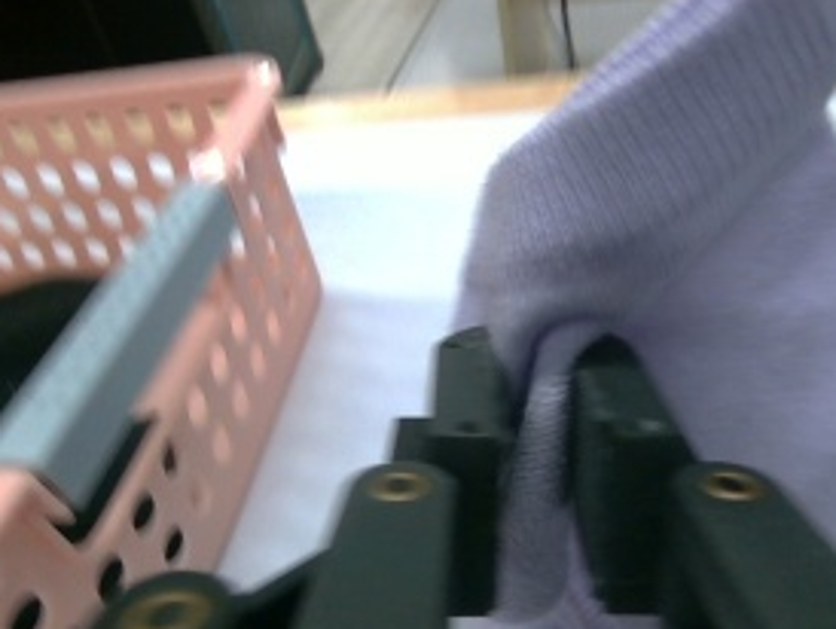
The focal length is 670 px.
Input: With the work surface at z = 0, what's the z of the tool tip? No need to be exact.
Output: 69 mm
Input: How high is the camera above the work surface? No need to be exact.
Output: 156 mm
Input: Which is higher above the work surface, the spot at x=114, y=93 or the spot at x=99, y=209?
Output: The spot at x=114, y=93
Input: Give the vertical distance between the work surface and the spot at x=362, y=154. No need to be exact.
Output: 0 mm
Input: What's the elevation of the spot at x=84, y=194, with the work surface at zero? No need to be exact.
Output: 49 mm
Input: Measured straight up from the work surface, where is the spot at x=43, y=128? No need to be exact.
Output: 74 mm
